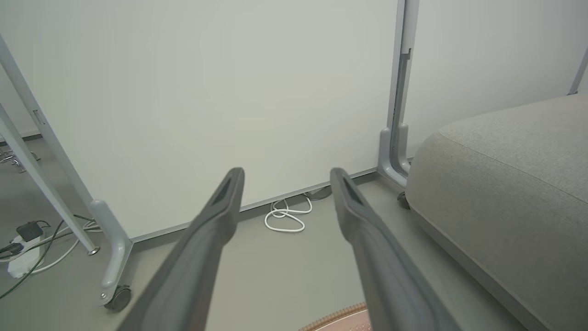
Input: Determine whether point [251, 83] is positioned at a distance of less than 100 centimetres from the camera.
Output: Yes
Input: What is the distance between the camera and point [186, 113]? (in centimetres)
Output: Approx. 60.0 centimetres
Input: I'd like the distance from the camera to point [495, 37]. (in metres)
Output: Approx. 0.801 metres
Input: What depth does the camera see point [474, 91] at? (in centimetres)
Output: Approx. 89.3 centimetres
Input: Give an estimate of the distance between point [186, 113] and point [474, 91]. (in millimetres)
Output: Approx. 1070 millimetres
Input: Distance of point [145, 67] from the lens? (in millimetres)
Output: Approx. 527 millimetres
